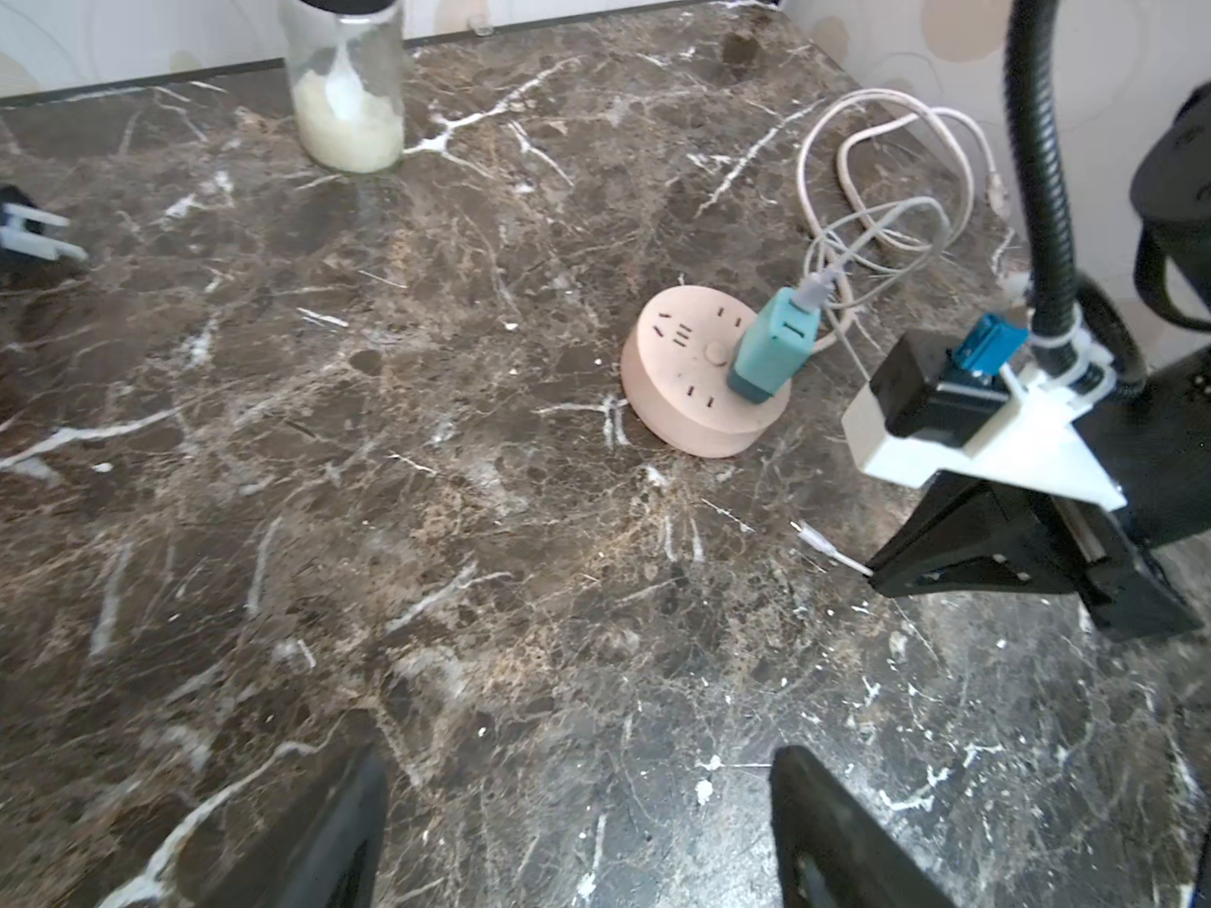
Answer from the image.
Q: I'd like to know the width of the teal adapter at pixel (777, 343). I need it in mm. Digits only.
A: 32
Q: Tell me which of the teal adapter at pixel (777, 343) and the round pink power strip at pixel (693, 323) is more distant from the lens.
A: round pink power strip
